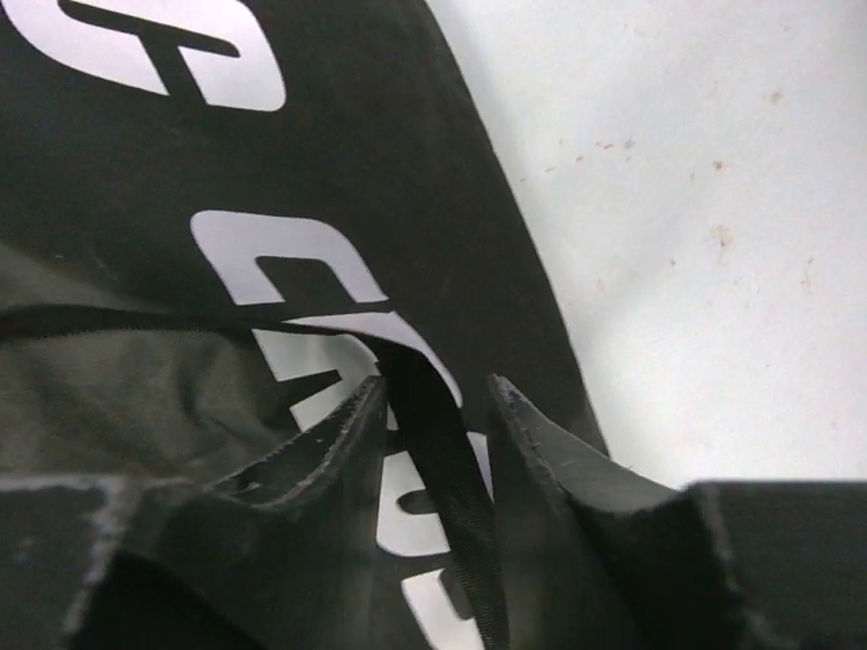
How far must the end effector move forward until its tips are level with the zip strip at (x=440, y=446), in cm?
1.4
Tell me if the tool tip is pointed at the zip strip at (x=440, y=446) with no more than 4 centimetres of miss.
Nope
